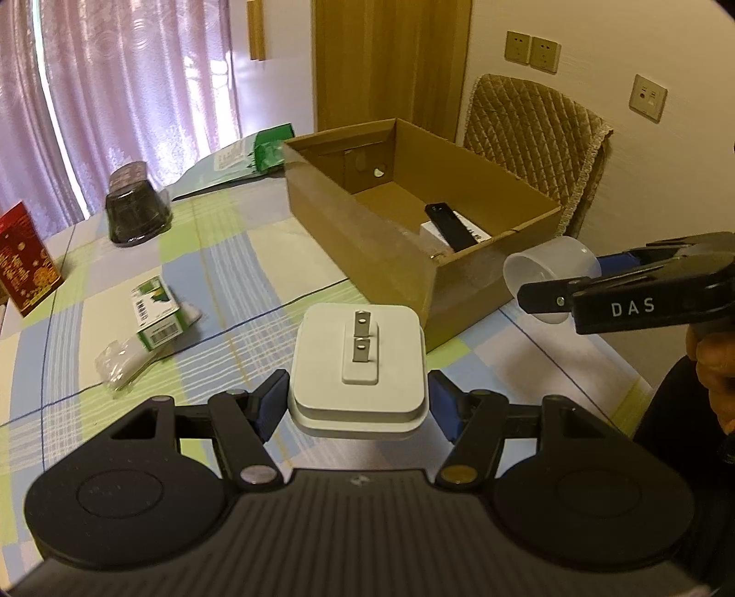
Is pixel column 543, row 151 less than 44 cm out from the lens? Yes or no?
No

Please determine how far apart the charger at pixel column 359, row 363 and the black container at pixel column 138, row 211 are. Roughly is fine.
52 cm

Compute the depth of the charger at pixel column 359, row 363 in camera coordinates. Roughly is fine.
13 cm

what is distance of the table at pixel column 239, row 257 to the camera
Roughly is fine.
47 cm

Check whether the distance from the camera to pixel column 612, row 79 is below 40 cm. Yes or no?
No

